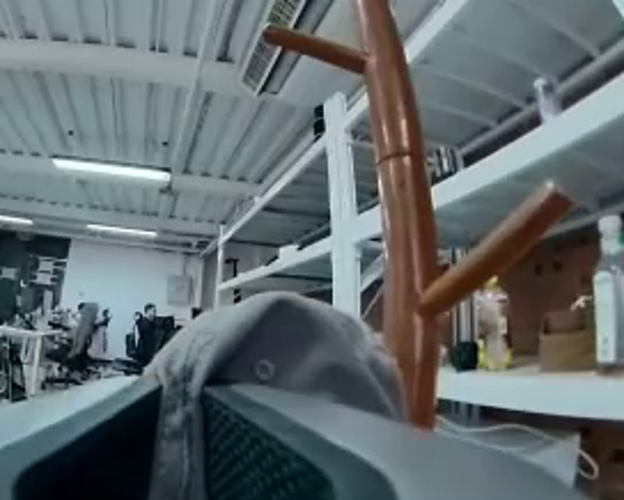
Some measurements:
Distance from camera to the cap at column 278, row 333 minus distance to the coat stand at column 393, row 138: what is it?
-0.11 m

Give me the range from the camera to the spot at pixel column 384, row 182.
0.23 m

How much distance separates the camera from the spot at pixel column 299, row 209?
2.21 m

